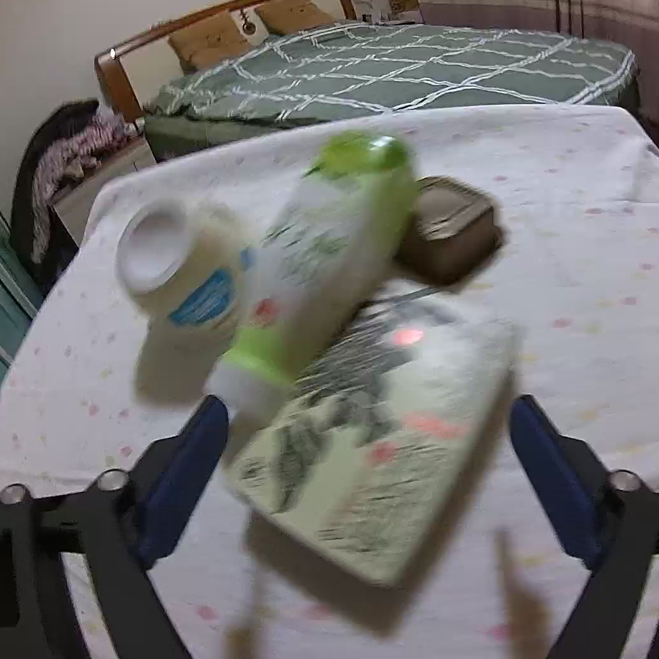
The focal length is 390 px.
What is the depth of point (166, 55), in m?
1.713
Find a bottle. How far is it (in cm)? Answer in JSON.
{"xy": [327, 250], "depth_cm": 16.3}
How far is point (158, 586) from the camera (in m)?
0.122
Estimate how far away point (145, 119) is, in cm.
171.7
